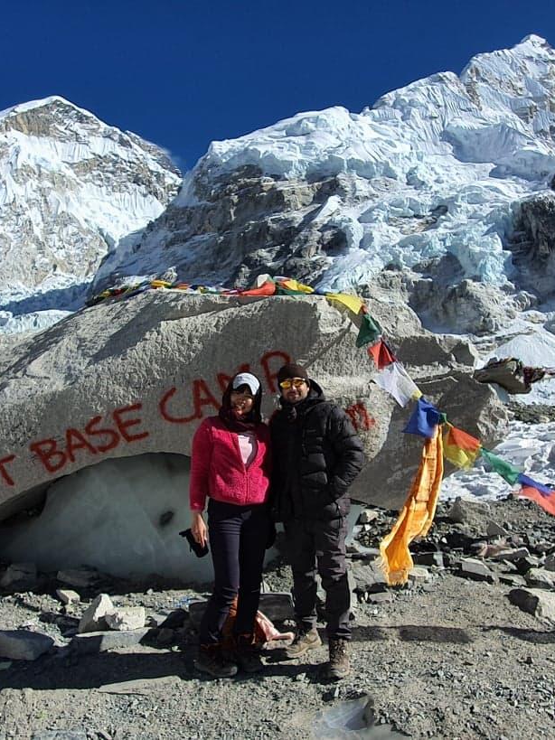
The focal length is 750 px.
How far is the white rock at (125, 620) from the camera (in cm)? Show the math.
Endpoints: (102, 620), (147, 616)
True size ≈ 25.0 cm
Apparent size = sqrt((147 - 102)^2 + (620 - 616)^2) = 45 px
Distance = focal length * true size / apparent size = 750 * 25.0 / 45 = 416.7 cm
